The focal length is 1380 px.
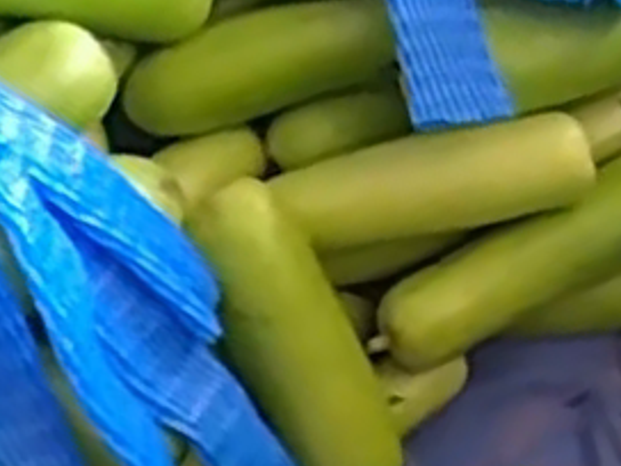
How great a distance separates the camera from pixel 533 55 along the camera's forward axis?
0.764m

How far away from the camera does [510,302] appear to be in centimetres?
78.0

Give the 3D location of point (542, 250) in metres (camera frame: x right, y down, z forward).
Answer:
(0.132, 0.010, 0.777)

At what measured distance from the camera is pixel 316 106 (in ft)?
2.638

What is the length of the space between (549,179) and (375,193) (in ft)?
0.320

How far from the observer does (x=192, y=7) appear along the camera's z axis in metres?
0.773

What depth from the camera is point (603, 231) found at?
77.5 cm

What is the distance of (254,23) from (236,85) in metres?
0.038

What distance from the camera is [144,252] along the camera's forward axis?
66.8 centimetres

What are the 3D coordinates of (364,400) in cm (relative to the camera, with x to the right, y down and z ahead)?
(2.9, 9.0, 74.8)

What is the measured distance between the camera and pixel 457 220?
77.2 centimetres

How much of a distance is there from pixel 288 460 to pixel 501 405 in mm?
151

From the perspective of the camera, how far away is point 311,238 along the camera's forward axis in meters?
0.760

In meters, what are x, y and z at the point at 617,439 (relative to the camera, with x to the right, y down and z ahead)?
(0.177, 0.120, 0.785)

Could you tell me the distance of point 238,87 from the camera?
80.2 cm
